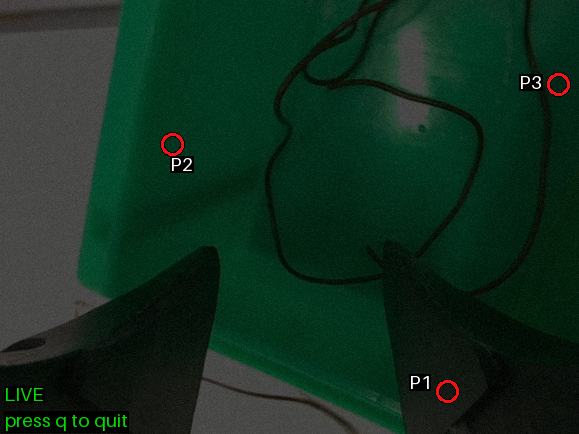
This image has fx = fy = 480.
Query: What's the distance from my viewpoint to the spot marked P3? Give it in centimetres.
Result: 14.3 centimetres
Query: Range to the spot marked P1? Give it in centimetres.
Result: 7.8 centimetres
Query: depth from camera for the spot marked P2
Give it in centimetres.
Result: 13.9 centimetres
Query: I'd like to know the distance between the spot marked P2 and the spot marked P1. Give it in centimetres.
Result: 9.9 centimetres
